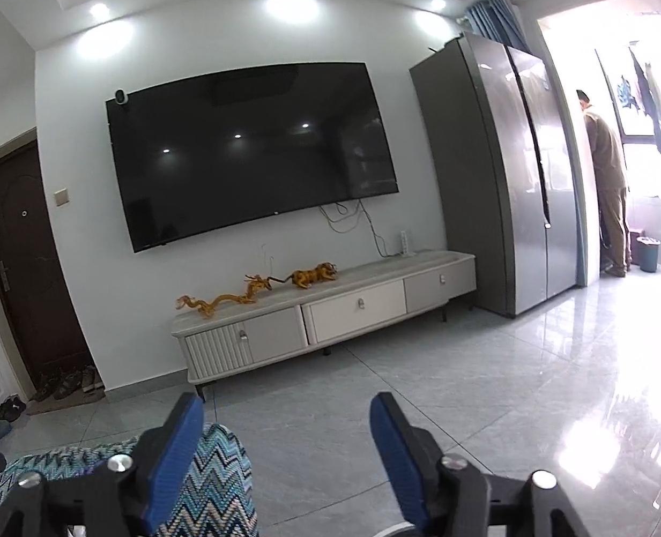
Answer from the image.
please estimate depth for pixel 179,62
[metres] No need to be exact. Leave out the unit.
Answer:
1.4
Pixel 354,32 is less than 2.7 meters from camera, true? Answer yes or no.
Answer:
yes
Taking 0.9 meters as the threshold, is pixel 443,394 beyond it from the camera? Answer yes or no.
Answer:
yes
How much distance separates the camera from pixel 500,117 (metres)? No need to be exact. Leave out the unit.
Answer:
1.5
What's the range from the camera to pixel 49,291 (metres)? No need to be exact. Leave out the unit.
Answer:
1.8
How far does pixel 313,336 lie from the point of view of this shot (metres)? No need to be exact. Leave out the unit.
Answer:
1.6
